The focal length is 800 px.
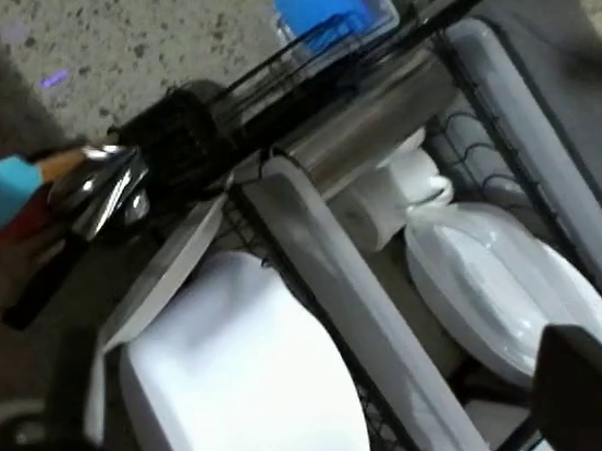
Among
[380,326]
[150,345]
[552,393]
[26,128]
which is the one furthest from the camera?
[26,128]

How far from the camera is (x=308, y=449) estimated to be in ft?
2.183

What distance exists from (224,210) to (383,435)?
10.07 inches

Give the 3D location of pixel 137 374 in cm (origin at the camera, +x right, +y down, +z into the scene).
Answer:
(-14.2, 13.0, 67.9)

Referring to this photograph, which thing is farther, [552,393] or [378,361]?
[378,361]

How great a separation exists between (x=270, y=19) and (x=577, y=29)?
36.0 cm

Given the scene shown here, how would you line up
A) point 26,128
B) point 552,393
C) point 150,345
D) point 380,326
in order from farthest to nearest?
point 26,128 → point 380,326 → point 150,345 → point 552,393

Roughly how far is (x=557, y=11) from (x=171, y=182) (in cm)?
38.2

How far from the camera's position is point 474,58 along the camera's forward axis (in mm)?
805

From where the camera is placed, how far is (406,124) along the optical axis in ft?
2.637

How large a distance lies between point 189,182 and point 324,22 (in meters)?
0.235

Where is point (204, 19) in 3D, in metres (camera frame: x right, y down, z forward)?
(-0.115, -0.242, 0.940)

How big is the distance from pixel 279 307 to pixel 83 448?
0.571 m

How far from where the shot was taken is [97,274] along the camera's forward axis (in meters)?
0.830

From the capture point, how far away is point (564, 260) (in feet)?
2.850

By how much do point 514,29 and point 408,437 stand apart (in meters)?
0.392

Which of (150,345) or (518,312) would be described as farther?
(518,312)

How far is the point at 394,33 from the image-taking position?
80.4cm

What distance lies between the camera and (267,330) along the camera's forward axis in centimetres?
67.2

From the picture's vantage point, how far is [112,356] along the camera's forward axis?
0.713 metres

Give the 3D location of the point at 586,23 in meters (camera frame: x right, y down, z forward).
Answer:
(0.240, -0.173, 0.750)

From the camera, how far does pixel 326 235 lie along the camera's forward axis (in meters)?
0.699

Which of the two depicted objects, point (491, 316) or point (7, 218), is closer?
point (7, 218)
